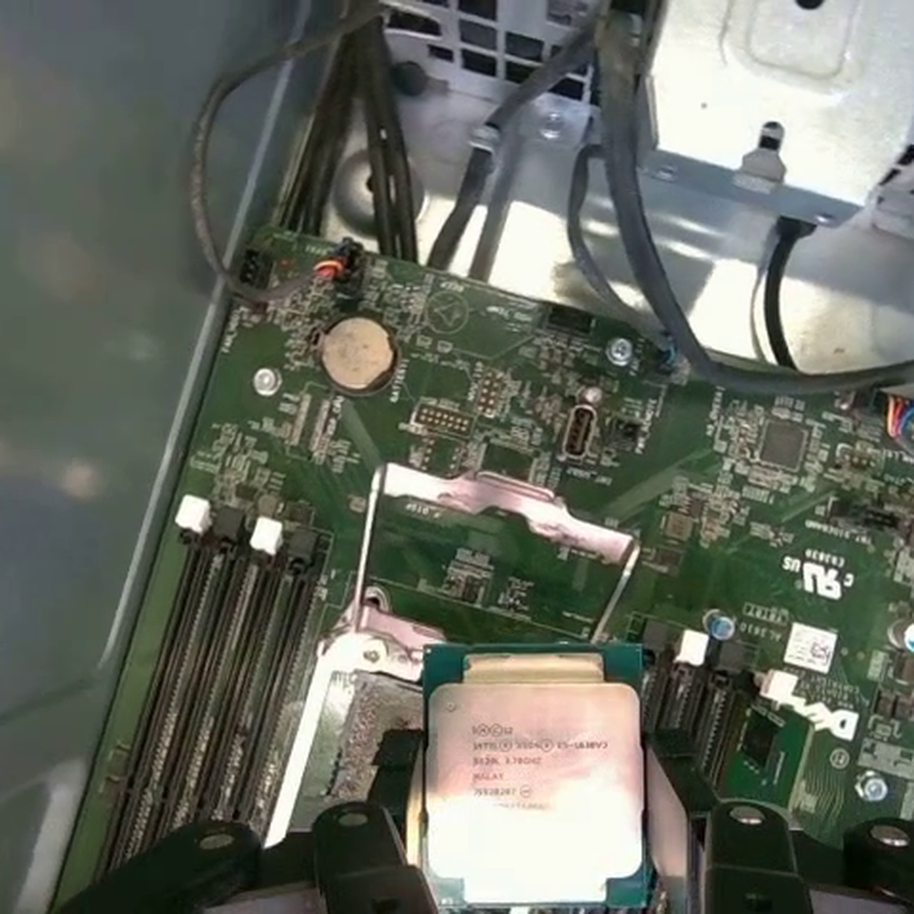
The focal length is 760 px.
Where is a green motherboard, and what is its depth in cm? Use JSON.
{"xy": [779, 515], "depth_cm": 21.4}
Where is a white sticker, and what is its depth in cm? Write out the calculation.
Pixel: (810, 646)
Edge pixels: (789, 643), (834, 654)
Size in pixels = √((834 - 789)² + (654 - 643)²) = 46 px
Real size ≈ 1.3 cm
Distance from the camera = focal length × real size / size in pixels = 760 × 1.3 / 46 = 21.5 cm
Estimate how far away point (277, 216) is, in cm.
22.9
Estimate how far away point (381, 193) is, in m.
0.227
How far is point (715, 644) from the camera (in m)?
0.202
